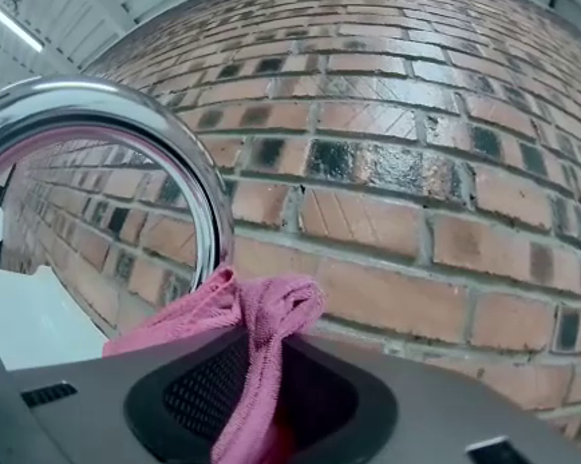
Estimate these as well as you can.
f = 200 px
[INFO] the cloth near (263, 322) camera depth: 10 cm
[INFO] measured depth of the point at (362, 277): 17 cm
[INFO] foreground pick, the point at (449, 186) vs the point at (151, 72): the point at (449, 186)
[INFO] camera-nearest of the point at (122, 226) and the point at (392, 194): the point at (392, 194)
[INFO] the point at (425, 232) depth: 17 cm
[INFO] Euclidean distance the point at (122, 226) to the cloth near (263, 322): 29 cm
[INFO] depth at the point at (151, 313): 20 cm
